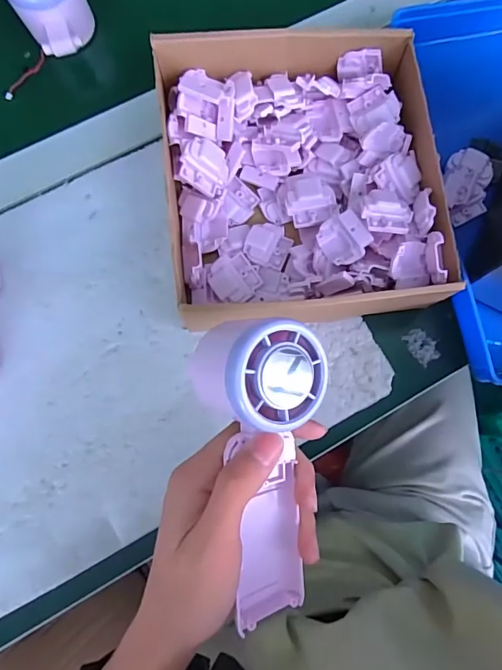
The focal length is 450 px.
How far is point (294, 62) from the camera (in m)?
0.311
